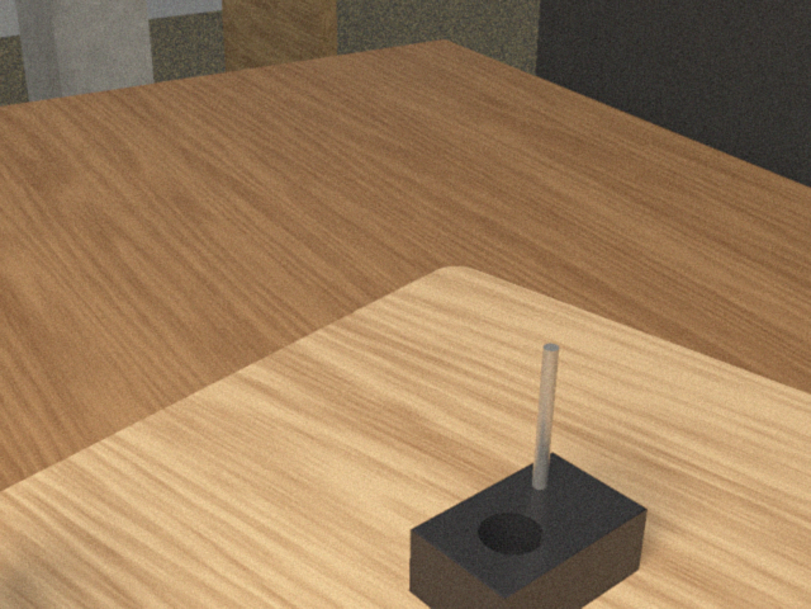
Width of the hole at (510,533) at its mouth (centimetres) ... 2
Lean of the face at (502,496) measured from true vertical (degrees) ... 90
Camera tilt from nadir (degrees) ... 62
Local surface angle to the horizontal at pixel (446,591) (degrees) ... 90
